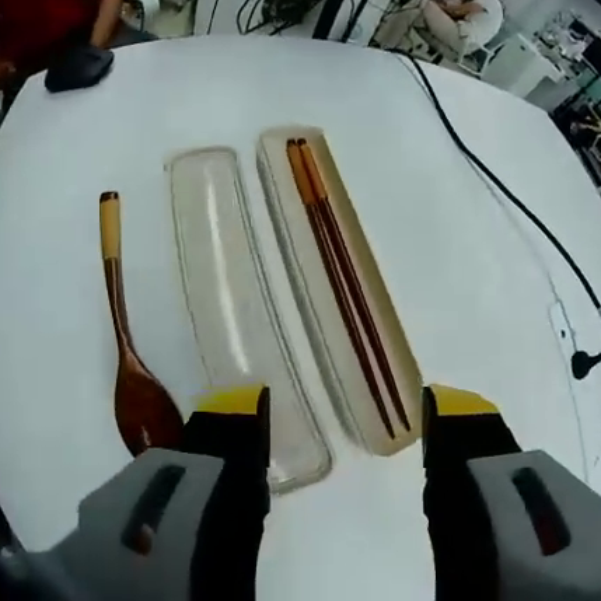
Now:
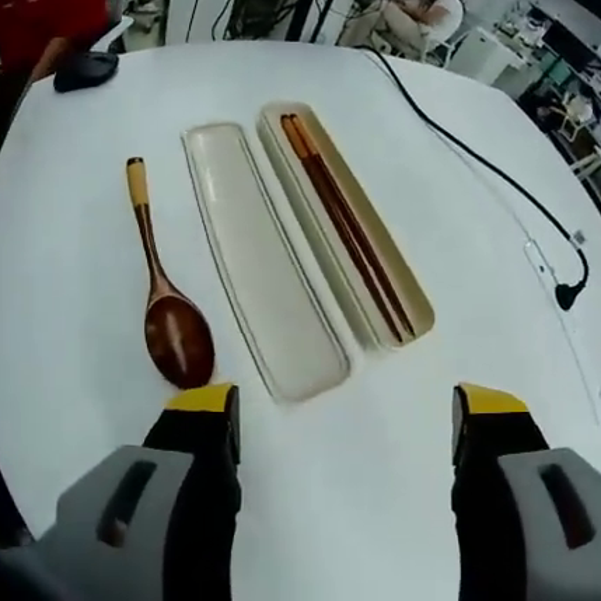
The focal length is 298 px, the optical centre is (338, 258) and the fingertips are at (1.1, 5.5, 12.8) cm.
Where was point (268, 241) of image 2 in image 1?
[252, 309]
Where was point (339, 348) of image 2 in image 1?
[320, 439]
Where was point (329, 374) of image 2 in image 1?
[308, 469]
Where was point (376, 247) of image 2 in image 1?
[377, 318]
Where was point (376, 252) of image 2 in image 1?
[377, 329]
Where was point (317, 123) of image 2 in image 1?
[327, 154]
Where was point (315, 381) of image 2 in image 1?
[293, 475]
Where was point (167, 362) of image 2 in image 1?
[134, 443]
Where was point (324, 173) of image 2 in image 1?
[329, 221]
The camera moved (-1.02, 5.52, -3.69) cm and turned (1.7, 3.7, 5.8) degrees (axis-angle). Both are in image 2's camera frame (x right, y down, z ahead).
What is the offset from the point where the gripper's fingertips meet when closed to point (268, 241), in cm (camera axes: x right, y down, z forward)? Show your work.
In image 1: (252, 309)
Lens distortion: small
Without the rotation = (252, 309) rotated by (-1.7, -3.7, -5.8) degrees = (236, 329)
Parallax in y = 329 - 241 = 88 px
Pixels from centre = 329 - 258 = 71 px
Depth = (focal length * move down - pixels from centre * move ahead) / parallax = (298 * 5.52 - 71 * (-3.69)) / 88 = (1644.96 - (-261.99)) / 88 = 1906.95 / 88 = 21.7 cm
Right of the camera = (x - centre x) * depth / focal length = (268 - 338) * 21.7 / 298 = -5.1 cm
Down from the camera = (y - centre y) * depth / focal length = (241 - 258) * 21.7 / 298 = -1.2 cm
Offset = (right, down, depth) - fingertips = (-5.1, -1.2, 21.7) - (1.1, 5.5, 12.8) = (-6.2, -6.7, 8.9) cm
Is that point where the fingertips would close? no
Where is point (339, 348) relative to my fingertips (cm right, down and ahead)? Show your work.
In image 1: (320, 439)
Lens distortion: too large to triangulate
Depth by eye ≈ 19.0 cm
Right of the camera ≈ 0.1 cm
Down from the camera ≈ 5.9 cm
Offset = (right, down, depth) - fingertips = (0.1, 5.9, 19.0) - (1.1, 5.5, 12.8) = (-1.0, 0.4, 6.2) cm
Is that point where the fingertips would close? no
